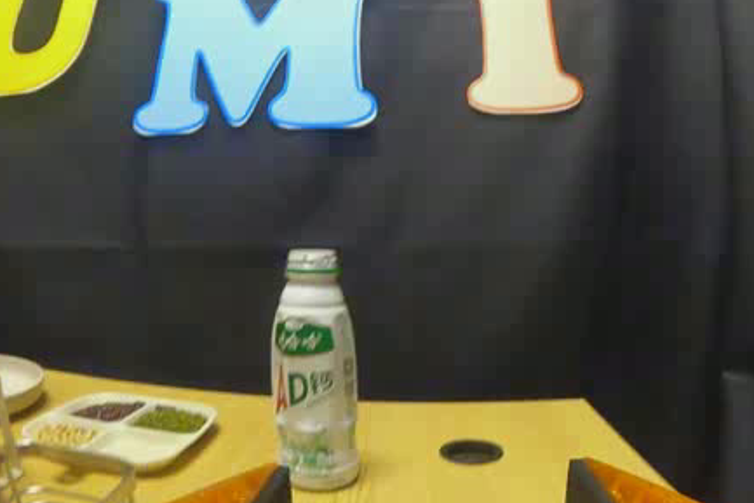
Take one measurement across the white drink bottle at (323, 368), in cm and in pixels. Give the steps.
Real size ~ 5.7 cm
Edge pixels: (273, 372), (356, 367)
Size in the image = sqrt((356 - 273)**2 + (372 - 367)**2) = 83 px
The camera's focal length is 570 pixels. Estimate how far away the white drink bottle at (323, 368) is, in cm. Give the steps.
Depth = focal length * real size / size in the image = 570 * 5.7 / 83 = 39.1 cm
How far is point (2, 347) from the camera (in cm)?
65.2
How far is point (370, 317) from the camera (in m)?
0.721
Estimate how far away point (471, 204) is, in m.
0.736
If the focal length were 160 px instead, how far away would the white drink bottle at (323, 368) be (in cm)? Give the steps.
Depth = focal length * real size / size in the image = 160 * 5.7 / 83 = 11.0 cm
